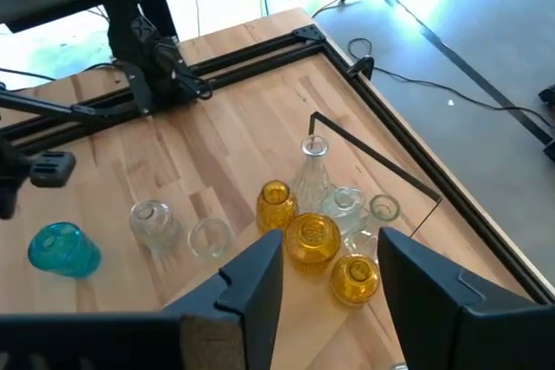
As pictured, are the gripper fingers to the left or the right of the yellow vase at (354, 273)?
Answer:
Left
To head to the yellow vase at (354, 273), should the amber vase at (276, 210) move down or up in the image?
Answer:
Down
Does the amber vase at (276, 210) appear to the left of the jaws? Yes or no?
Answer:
Yes
